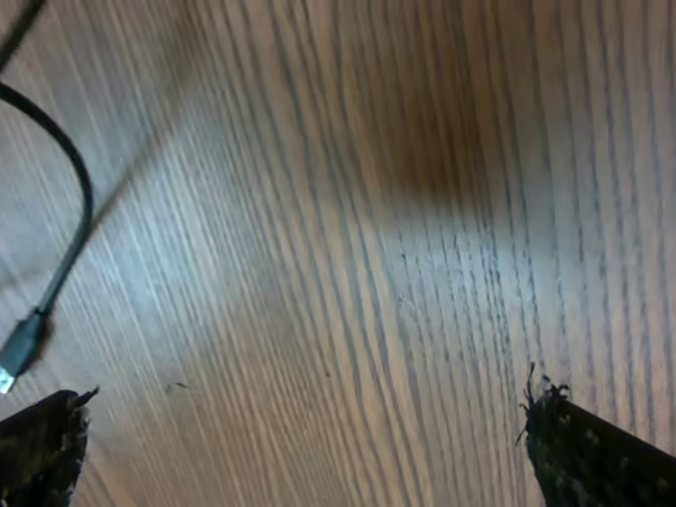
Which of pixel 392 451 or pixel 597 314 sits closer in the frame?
pixel 597 314

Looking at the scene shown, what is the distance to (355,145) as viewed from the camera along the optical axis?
0.521ft

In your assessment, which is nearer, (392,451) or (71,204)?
(71,204)

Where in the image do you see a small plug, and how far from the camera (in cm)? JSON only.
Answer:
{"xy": [19, 342], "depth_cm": 20.8}

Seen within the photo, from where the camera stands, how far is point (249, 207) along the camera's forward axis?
0.566 feet

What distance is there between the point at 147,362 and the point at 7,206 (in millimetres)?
91

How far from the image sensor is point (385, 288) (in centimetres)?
17.7

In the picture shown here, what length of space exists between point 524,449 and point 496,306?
7.0cm

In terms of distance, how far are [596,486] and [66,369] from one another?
0.740 ft

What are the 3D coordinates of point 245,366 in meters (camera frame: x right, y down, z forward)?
(-0.041, 0.050, 0.201)

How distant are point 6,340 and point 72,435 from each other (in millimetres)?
159

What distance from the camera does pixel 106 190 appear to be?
17.8 cm

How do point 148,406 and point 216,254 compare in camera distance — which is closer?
point 216,254

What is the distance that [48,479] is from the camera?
0.270ft

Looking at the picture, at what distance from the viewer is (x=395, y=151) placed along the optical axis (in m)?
0.158

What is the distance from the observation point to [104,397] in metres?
0.220

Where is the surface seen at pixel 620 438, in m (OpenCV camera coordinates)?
(0.044, 0.029, 0.074)

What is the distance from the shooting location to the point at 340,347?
0.190m
